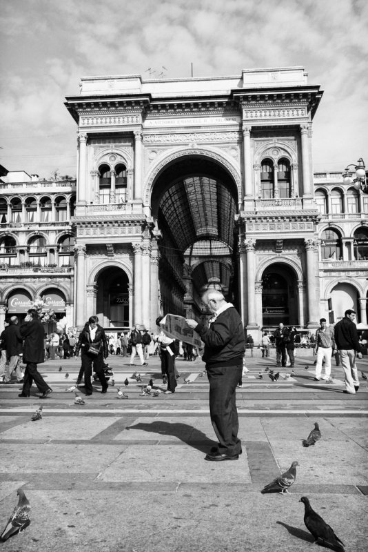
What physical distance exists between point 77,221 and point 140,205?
4.84 m

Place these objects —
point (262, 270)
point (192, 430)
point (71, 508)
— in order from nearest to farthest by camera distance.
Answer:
1. point (71, 508)
2. point (192, 430)
3. point (262, 270)

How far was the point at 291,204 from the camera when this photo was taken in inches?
1523

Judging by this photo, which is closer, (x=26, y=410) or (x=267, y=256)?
(x=26, y=410)

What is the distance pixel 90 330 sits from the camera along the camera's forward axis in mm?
12375

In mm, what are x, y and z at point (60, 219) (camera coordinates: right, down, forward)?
(-12322, -5695, 52406)

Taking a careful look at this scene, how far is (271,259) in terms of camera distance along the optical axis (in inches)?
1513

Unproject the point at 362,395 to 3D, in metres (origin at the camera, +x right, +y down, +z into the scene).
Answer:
(4.13, 2.74, 12.08)

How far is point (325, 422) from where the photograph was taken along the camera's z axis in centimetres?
819

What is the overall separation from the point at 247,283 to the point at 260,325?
322cm

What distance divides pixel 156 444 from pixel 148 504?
231 cm

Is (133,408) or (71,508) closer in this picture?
(71,508)

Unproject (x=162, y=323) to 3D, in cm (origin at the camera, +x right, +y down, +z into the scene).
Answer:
(-43, 98, 1070)

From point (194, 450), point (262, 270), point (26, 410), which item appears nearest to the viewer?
point (194, 450)

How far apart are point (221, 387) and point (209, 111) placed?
36669mm

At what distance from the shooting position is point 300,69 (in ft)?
130

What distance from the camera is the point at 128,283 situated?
39906 millimetres

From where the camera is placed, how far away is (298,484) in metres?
4.86

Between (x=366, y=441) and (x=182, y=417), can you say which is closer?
(x=366, y=441)

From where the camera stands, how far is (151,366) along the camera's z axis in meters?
23.8

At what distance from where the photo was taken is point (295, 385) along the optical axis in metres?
14.3

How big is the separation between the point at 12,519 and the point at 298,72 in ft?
135

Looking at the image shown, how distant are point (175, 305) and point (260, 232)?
31.5m
